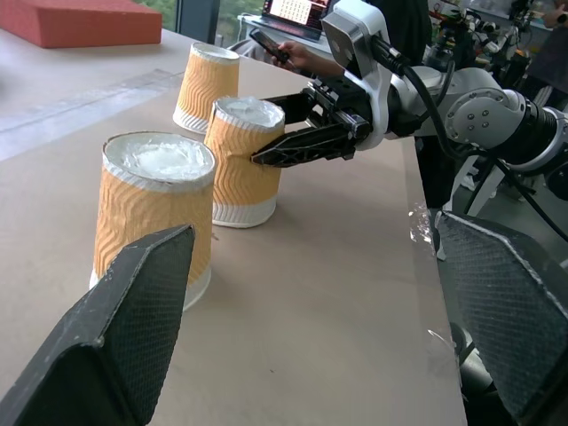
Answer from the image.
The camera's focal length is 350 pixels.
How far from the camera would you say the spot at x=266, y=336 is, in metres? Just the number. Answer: 0.200
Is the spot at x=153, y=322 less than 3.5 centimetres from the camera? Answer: No.
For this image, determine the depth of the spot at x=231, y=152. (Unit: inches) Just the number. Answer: 9.7
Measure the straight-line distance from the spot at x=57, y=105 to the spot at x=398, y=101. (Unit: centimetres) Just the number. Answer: 35.0
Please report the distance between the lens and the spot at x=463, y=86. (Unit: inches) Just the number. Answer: 12.2
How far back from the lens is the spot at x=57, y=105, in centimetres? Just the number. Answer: 37.1
